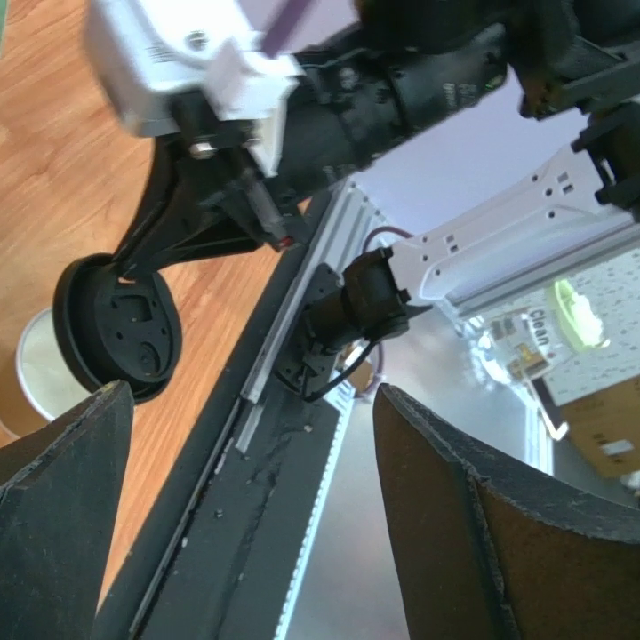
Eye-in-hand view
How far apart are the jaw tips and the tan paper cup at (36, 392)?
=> 239mm.
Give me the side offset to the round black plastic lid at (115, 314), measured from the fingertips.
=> 76mm left.
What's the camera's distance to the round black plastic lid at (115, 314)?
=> 310mm.
